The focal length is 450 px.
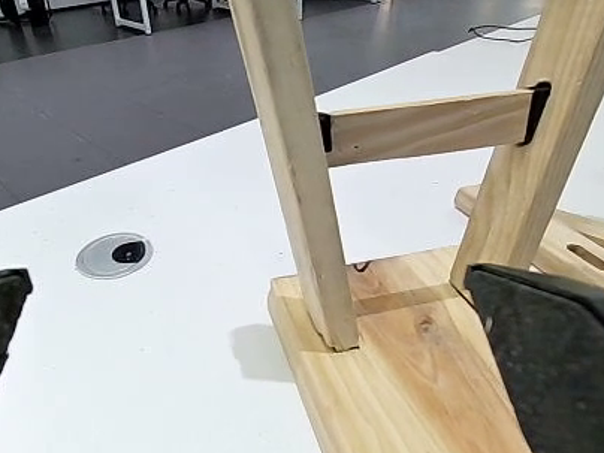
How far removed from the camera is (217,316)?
308mm

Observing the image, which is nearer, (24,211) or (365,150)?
(365,150)

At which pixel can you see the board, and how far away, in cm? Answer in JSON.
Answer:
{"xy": [447, 431], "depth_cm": 20.9}

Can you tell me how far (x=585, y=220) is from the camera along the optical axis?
0.390 m

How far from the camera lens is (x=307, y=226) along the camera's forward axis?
0.714 ft

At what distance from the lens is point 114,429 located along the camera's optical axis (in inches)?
9.11

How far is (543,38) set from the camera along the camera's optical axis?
9.10 inches

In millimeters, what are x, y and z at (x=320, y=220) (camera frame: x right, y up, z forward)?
(9, 3, 218)

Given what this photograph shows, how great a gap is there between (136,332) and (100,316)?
33 mm

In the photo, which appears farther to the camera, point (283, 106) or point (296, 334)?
point (296, 334)

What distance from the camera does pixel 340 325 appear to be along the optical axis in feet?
0.806

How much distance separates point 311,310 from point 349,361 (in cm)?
3.6

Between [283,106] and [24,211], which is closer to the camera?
[283,106]

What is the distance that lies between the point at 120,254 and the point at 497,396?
28.7cm

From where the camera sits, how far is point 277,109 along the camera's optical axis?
18.8cm

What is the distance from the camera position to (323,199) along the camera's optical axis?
21.4cm

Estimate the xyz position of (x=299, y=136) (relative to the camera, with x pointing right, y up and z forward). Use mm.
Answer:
(-1, 38, 197)

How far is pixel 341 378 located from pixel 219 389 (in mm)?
74
